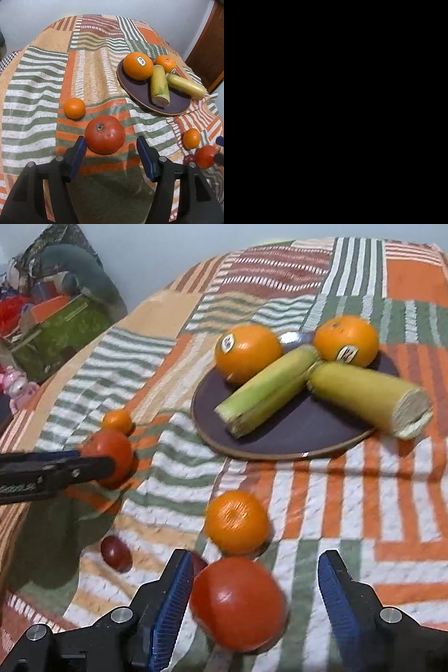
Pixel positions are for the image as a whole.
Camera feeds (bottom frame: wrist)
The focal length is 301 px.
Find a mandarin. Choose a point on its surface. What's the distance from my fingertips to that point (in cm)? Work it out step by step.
Where the fingertips would meet: at (256, 567), depth ~ 12.9 cm
Mandarin: at (237, 522), depth ~ 16.4 cm
Forward = object depth - fingertip depth = 16.4 - 12.9 = 3.5 cm
Right of the fingertips ~ -1.0 cm
Down from the fingertips ~ -1.6 cm
Distance = sqrt(forward**2 + right**2 + down**2) = sqrt(3.5**2 + (-1.0)**2 + (-1.6)**2) = 4.0 cm
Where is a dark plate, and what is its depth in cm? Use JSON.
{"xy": [301, 431], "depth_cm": 23.0}
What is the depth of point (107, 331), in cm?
40.5
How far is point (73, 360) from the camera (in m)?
0.378
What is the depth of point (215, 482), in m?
0.216
